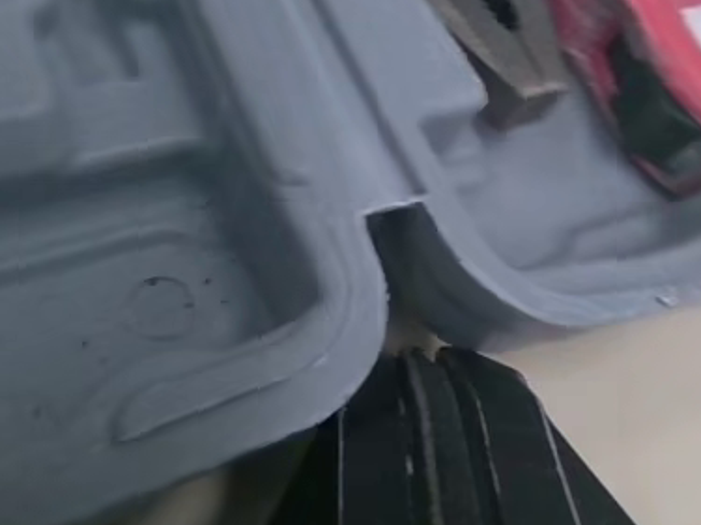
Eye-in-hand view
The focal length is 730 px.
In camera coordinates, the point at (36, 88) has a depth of 3.2 in.
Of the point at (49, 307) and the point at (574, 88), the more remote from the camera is the point at (574, 88).
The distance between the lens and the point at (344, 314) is 2.7 in.
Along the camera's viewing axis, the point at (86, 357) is 2.9 in out.
